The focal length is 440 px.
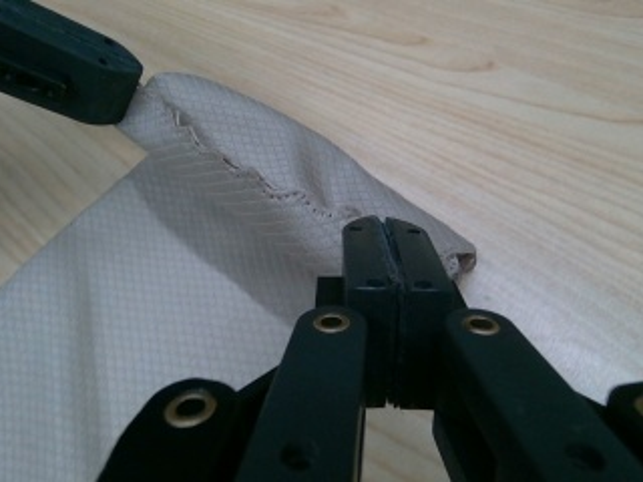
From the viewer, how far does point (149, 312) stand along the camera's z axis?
145 millimetres

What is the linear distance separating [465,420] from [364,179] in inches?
3.52

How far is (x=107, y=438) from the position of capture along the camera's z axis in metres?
0.133

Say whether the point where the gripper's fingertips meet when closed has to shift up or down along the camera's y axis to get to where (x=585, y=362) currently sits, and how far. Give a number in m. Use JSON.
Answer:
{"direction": "down", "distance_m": 0.028}

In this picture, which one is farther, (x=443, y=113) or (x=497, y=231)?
(x=443, y=113)

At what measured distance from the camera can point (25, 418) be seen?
14.0 cm

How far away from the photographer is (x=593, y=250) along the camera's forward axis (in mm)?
136

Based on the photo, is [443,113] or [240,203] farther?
[443,113]

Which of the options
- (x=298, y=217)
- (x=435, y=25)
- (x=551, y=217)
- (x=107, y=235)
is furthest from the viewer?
(x=435, y=25)

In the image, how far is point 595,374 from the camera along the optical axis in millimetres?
118

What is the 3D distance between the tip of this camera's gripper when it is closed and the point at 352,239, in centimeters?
2.2

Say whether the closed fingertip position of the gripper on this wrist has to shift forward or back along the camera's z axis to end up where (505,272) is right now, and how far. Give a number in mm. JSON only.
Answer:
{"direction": "forward", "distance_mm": 25}

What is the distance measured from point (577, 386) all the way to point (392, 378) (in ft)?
0.234

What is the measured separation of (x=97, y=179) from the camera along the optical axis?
0.185 m

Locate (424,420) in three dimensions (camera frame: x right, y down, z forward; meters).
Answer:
(0.029, 0.050, 0.120)

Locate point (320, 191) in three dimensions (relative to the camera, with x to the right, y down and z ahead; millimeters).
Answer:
(0, -15, 135)

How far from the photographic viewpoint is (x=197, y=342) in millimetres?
133

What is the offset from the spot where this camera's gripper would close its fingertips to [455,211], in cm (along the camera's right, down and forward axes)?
(3.2, -1.7, 3.9)

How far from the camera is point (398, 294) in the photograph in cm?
7.7

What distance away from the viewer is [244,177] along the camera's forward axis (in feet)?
0.386

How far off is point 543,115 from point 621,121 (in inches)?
1.11

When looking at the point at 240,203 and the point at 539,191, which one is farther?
the point at 539,191

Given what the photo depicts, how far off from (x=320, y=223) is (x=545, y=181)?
9.1 cm

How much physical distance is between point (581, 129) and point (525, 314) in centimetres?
8.0

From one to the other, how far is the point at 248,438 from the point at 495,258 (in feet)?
0.348

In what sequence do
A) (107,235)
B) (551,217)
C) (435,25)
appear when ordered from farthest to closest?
1. (435,25)
2. (107,235)
3. (551,217)

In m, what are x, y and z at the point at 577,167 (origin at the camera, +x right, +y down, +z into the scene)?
(0.092, -0.026, 0.151)
